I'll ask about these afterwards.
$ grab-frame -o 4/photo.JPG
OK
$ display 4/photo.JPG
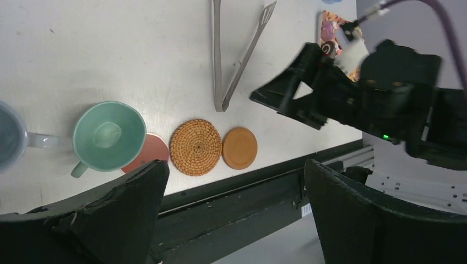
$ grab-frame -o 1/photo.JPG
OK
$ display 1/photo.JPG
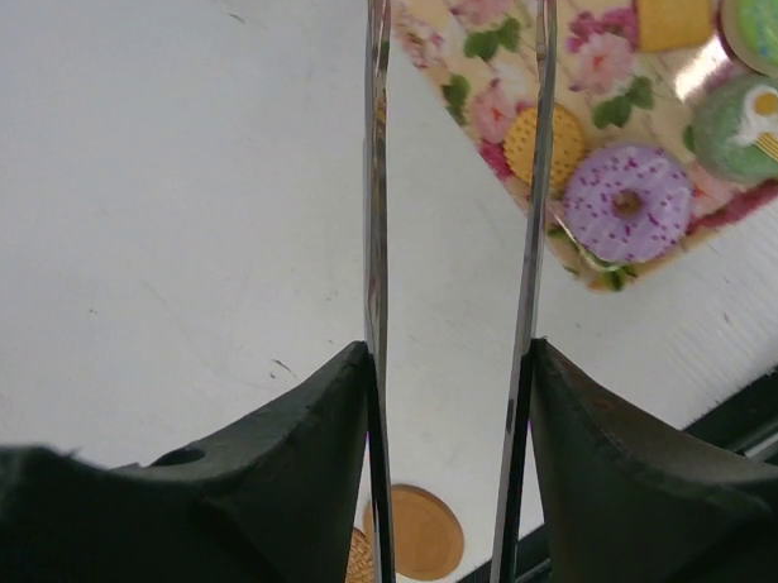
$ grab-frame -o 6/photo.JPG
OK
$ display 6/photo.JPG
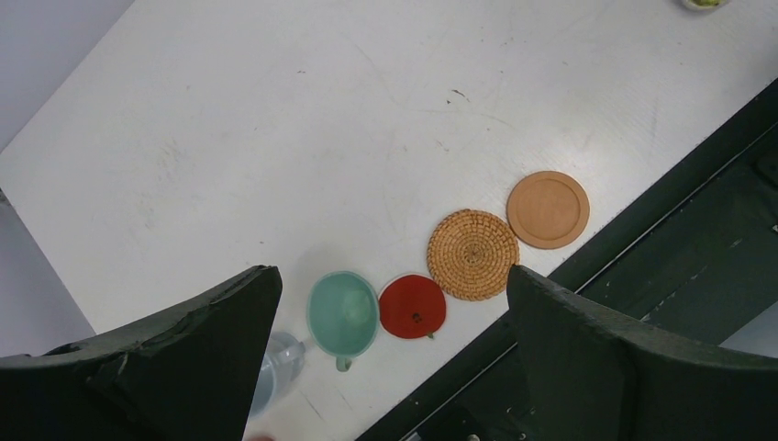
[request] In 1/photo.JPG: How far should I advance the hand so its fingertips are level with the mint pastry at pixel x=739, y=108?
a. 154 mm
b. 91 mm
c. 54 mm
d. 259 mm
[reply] a
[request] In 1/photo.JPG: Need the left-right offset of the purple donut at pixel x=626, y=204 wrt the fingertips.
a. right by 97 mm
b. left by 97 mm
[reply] a
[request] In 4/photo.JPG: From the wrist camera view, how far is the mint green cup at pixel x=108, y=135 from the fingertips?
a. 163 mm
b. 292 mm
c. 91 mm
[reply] b
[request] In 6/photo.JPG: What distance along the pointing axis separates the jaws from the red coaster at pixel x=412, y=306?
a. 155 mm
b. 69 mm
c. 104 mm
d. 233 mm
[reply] a
